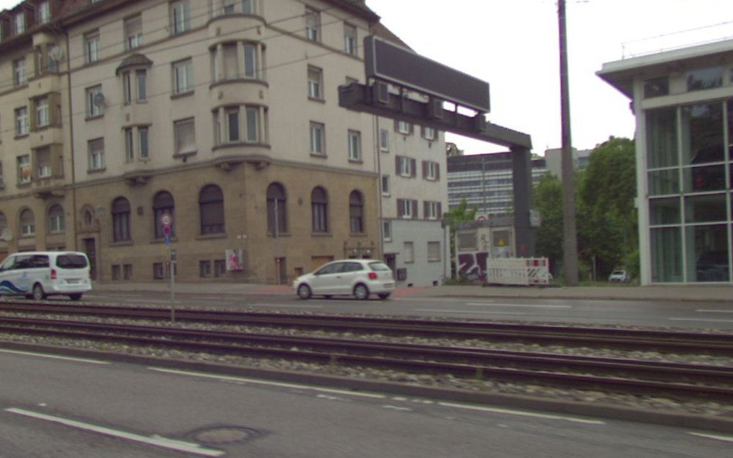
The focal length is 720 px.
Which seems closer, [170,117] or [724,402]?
[724,402]

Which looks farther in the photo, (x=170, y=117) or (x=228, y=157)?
(x=170, y=117)

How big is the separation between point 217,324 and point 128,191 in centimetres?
2692

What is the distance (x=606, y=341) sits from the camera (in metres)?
11.9

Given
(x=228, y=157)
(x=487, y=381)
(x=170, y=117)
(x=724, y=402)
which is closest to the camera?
(x=724, y=402)

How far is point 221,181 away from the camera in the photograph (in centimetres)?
3688

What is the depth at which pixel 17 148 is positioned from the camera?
151 feet

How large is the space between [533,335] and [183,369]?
19.0 ft

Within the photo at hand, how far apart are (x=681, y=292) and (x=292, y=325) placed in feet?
49.4

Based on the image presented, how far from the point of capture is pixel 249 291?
33.8 metres

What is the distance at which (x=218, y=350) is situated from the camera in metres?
11.3

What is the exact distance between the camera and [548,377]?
868cm

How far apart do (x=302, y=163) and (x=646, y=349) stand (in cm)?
3052

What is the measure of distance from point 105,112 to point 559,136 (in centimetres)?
2602

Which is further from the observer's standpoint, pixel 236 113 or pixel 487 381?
pixel 236 113

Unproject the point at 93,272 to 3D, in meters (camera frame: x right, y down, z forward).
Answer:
(-10.04, 1.54, 25.45)

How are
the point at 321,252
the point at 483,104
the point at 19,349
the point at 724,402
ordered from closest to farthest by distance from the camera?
the point at 724,402, the point at 19,349, the point at 483,104, the point at 321,252

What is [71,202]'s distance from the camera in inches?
1697

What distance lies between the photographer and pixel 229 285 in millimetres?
36504

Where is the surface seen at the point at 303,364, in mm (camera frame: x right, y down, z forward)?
(-899, 1869, 10227)

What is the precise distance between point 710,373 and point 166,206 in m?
33.9

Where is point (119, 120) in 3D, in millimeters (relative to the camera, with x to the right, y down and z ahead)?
(-14409, -6270, 40881)

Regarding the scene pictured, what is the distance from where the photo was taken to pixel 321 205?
42186 mm
